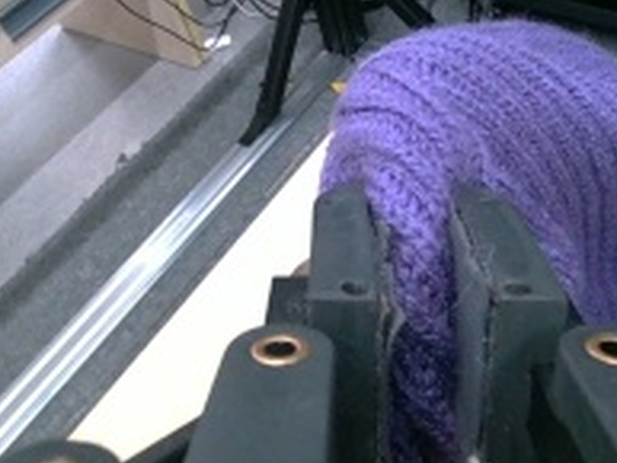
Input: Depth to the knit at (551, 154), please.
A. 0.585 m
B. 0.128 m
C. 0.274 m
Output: B
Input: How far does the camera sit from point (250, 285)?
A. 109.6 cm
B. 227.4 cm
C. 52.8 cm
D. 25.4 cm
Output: C
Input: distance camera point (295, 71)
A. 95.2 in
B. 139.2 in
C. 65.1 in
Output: C
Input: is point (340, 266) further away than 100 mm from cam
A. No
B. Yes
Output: A
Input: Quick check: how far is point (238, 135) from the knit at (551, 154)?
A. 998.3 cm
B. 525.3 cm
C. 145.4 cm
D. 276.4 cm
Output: C
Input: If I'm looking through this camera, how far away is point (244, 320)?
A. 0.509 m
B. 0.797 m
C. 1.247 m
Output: A
